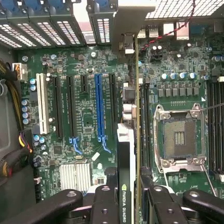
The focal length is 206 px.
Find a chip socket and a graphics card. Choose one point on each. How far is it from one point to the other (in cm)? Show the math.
Chip socket: at (179, 137), depth ≈ 30.6 cm
Graphics card: at (125, 150), depth ≈ 13.0 cm
Offset across the image ≈ 8.9 cm
Depth offset = 30.6 − 13.0 = 17.6 cm
Distance = √(offset across the image² + depth offset²) = √(8.9² + 17.6²) = 19.7 cm
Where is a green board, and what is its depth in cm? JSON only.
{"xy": [80, 134], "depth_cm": 30.4}
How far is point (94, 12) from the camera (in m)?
0.192
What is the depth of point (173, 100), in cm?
30.4
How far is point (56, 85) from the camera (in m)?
0.292
